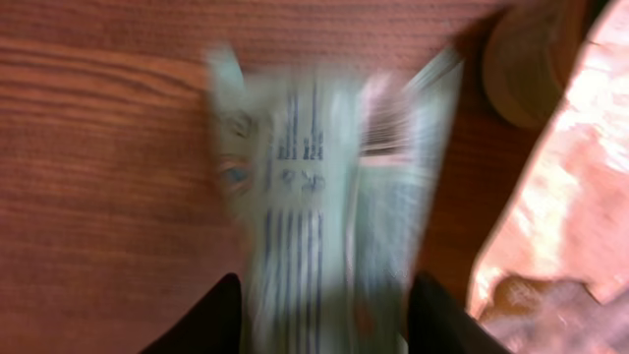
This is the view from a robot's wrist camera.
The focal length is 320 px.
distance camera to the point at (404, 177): 166 millimetres
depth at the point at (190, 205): 161 millimetres
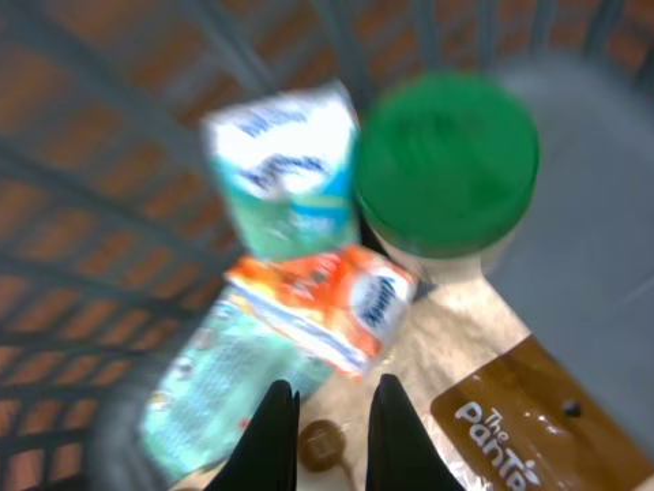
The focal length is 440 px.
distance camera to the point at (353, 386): 209 millimetres
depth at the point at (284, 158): 158 millimetres
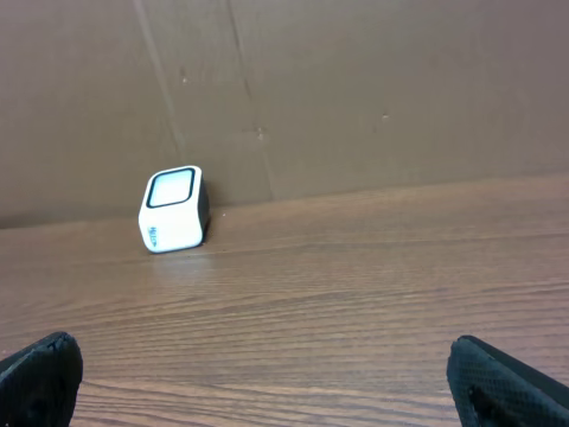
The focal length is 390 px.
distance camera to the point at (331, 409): 285 millimetres
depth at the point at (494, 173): 579 millimetres
